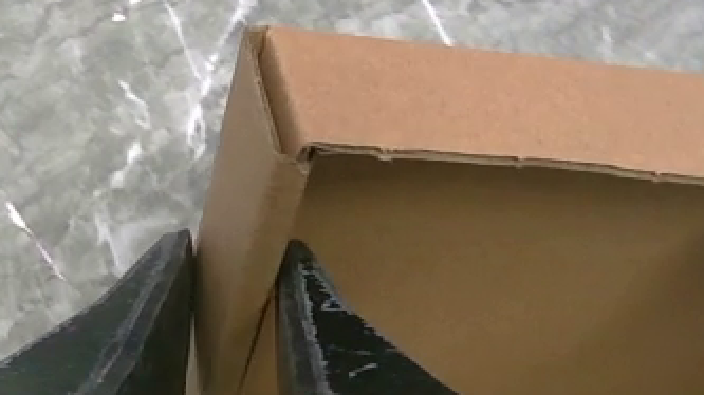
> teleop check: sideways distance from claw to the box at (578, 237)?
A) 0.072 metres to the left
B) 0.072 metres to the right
B)
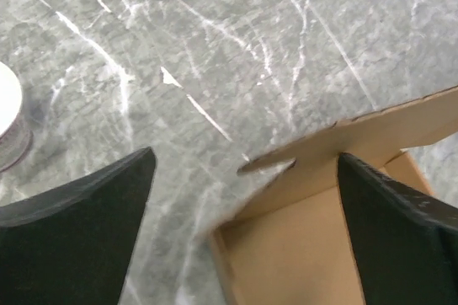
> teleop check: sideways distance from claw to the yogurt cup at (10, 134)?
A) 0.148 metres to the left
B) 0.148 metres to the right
A)
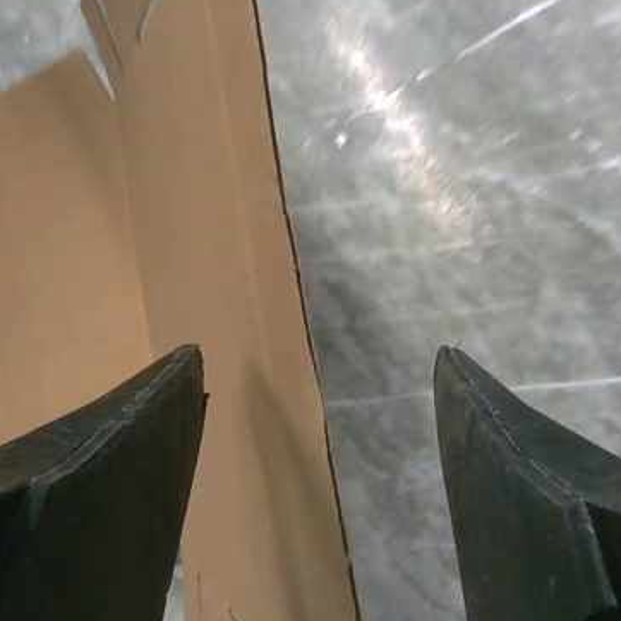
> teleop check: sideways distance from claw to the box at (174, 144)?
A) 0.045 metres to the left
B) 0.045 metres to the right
A)
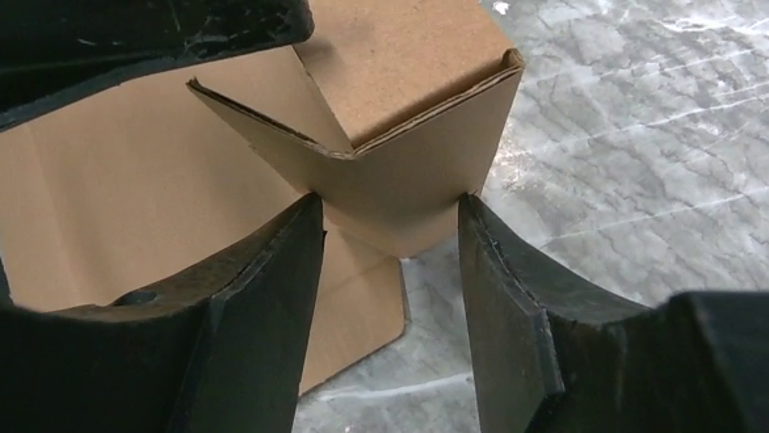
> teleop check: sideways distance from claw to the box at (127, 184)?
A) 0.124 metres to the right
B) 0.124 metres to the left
B)
